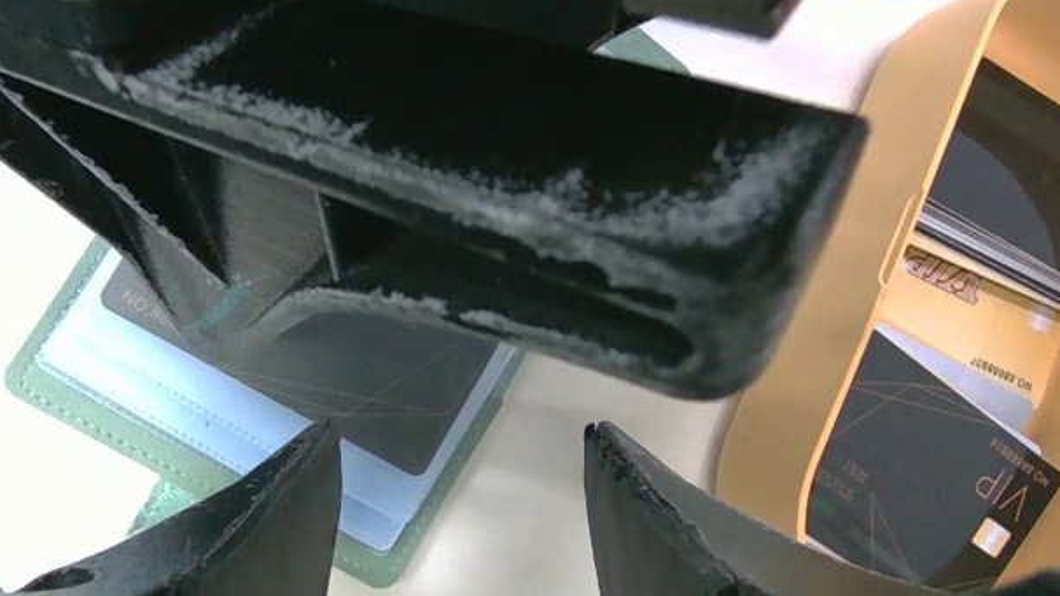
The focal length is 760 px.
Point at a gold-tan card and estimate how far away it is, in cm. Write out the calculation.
Pixel: (948, 308)
Edges: (955, 359), (995, 284)
Apparent size = √((995 − 955)² + (359 − 284)²) = 85 px
True size ≈ 2.6 cm
Distance from the camera = focal length × true size / apparent size = 760 × 2.6 / 85 = 23.2 cm
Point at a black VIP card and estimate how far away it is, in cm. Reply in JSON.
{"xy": [933, 488], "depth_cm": 20.6}
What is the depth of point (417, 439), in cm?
19.2
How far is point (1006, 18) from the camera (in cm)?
21.3
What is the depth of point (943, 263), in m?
0.218
